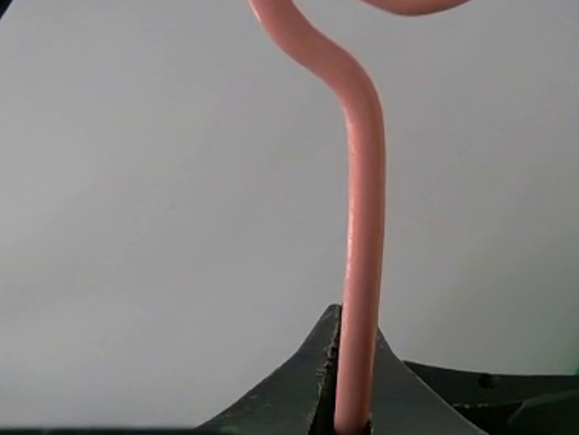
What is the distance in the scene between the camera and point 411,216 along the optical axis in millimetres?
800

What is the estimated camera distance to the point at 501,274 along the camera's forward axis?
2.674 feet

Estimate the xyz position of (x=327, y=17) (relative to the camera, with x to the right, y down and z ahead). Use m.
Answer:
(0.049, -0.253, 0.765)

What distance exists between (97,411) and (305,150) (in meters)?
0.441

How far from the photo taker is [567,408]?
0.222 metres

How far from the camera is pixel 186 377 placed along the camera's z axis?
2.685ft

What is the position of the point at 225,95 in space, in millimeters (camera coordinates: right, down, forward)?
(-78, -153, 774)

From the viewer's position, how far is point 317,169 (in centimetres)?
78.9

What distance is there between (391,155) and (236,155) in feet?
0.661

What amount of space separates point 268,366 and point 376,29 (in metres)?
0.468

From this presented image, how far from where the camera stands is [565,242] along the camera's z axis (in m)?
0.812

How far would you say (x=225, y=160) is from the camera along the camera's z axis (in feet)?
2.572

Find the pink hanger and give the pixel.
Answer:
(356,239)

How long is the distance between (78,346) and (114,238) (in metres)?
0.151

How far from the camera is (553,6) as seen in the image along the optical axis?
769 mm
